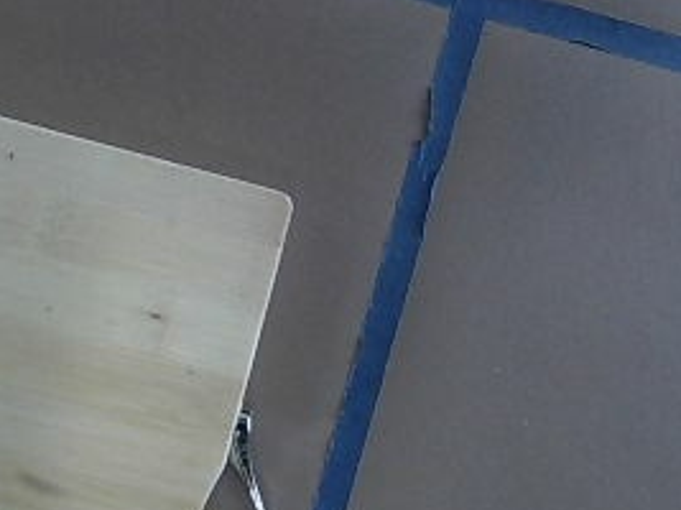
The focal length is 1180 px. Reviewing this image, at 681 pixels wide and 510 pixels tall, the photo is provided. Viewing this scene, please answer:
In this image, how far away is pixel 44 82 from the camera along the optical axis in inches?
13.52

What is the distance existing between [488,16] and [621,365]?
11.3 centimetres

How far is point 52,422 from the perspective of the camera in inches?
13.15

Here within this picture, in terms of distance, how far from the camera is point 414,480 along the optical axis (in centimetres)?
36.1

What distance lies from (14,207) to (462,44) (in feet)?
0.465

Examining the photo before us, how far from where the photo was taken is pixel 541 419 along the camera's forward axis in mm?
366

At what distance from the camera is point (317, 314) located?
35.5 cm

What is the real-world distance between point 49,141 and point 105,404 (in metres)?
0.078

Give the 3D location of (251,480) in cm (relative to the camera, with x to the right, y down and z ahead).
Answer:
(-2.7, 6.8, 35.1)

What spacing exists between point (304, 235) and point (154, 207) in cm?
4.7

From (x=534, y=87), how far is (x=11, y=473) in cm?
19.3

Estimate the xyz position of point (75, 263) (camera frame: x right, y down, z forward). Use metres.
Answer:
(-0.076, 0.003, 0.334)

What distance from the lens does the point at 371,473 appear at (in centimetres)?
35.9

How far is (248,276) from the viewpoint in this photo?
34.2 centimetres

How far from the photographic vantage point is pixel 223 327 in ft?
1.118

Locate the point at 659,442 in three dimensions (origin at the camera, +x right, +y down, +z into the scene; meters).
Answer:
(0.097, 0.058, 0.371)

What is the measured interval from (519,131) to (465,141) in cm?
1.7

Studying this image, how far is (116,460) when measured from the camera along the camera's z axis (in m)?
0.337
